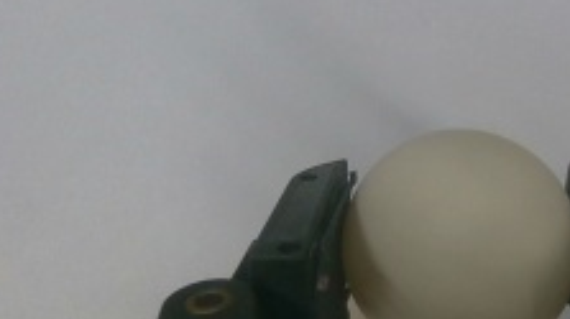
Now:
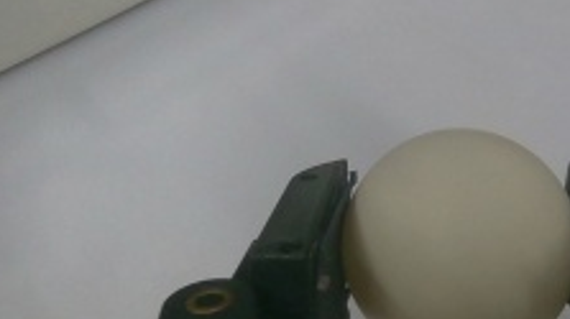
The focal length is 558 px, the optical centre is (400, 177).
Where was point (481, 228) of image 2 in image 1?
moved
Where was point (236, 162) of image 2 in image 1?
[86, 20]
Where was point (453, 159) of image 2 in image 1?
moved
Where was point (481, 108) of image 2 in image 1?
out of view
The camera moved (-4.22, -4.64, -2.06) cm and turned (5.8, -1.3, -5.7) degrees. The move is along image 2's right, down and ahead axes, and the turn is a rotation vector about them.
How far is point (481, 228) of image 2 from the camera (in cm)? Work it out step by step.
Same point in image 1: it moved, so can't triangulate
Depth ~ 7.6 cm
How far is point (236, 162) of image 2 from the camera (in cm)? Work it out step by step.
Same point in image 1: (86, 20)
Lens distortion: small
Without the rotation = (86, 20) rotated by (-5.8, 1.3, 5.7) degrees = (124, 52)
Disparity in x = 124 - 236 = -112 px
Pixels from centre = 124 - 400 = -276 px
Depth = (focal length * move right - pixels from centre * move ahead) / disparity = (558 * (-4.22) - (-276) * (-2.06)) / (-112) = (-2354.76 - 568.56) / (-112) = -2923.32 / (-112) = 26.1 cm
